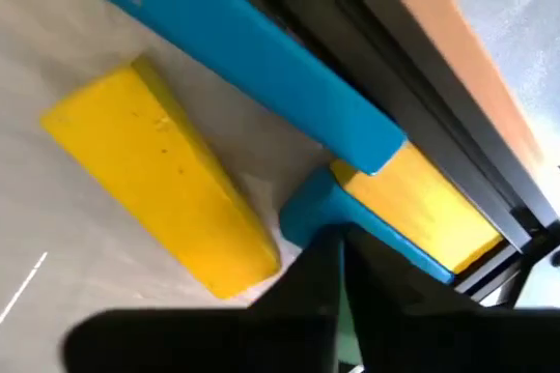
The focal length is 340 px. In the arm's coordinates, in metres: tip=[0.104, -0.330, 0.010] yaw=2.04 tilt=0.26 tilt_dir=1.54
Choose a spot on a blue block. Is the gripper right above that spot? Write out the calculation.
Blue block: at (320, 211)
Going straight down, the gripper lands at: (323, 216)
Gap right in the image: about -0.007 m
Gap up in the image: about 0.016 m
Image right, in the arm's axes = (cos(yaw), sin(yaw)) = (cos(2.04), sin(2.04)) = (-0.452, 0.892)
Image up, in the arm's axes = (-sin(yaw), cos(yaw)) = (-0.892, -0.452)
Move = gap right * image right + gap up * image up = -0.007 * (-0.452, 0.892) + 0.016 * (-0.892, -0.452) = (-0.011, -0.013) m
New position = tip + move = (0.104, -0.330) + (-0.011, -0.013) = (0.093, -0.343) m
Length of the move = sqrt((-0.011)^2 + (-0.013)^2) = 0.017 m
Lined up (within 0.02 m)? 0.017 < 0.02, so yes
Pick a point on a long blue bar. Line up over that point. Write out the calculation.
Long blue bar: at (275, 77)
Going straight down, the gripper lands at: (323, 216)
Gap right in the image: about -0.019 m
Gap up in the image: about 0.055 m
Image right, in the arm's axes = (cos(yaw), sin(yaw)) = (cos(2.04), sin(2.04)) = (-0.452, 0.892)
Image up, in the arm's axes = (-sin(yaw), cos(yaw)) = (-0.892, -0.452)
Move = gap right * image right + gap up * image up = -0.019 * (-0.452, 0.892) + 0.055 * (-0.892, -0.452) = (-0.040, -0.042) m
New position = tip + move = (0.104, -0.330) + (-0.040, -0.042) = (0.064, -0.372) m
Length of the move = sqrt((-0.040)^2 + (-0.042)^2) = 0.058 m
Lined up already (within 0.02 m)? 0.058 >= 0.02, so no
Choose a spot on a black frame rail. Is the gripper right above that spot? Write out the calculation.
Black frame rail: at (460, 136)
Going straight down, the gripper lands at: (323, 216)
Gap right in the image: about 0.034 m
Gap up in the image: about 0.036 m
Image right, in the arm's axes = (cos(yaw), sin(yaw)) = (cos(2.04), sin(2.04)) = (-0.452, 0.892)
Image up, in the arm's axes = (-sin(yaw), cos(yaw)) = (-0.892, -0.452)
Move = gap right * image right + gap up * image up = 0.034 * (-0.452, 0.892) + 0.036 * (-0.892, -0.452) = (-0.047, 0.014) m
New position = tip + move = (0.104, -0.330) + (-0.047, 0.014) = (0.057, -0.316) m
Length of the move = sqrt((-0.047)^2 + 0.014^2) = 0.049 m
Lined up (within 0.02 m)? 0.049 >= 0.02, so no
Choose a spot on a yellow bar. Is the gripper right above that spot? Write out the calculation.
Yellow bar: at (165, 180)
Going straight down, the gripper lands at: (323, 216)
Gap right in the image: about -0.048 m
Gap up in the image: about 0.028 m
Image right, in the arm's axes = (cos(yaw), sin(yaw)) = (cos(2.04), sin(2.04)) = (-0.452, 0.892)
Image up, in the arm's axes = (-sin(yaw), cos(yaw)) = (-0.892, -0.452)
Move = gap right * image right + gap up * image up = -0.048 * (-0.452, 0.892) + 0.028 * (-0.892, -0.452) = (-0.003, -0.055) m
New position = tip + move = (0.104, -0.330) + (-0.003, -0.055) = (0.101, -0.385) m
Length of the move = sqrt((-0.003)^2 + (-0.055)^2) = 0.055 m
Lined up (within 0.02 m)? 0.055 >= 0.02, so no
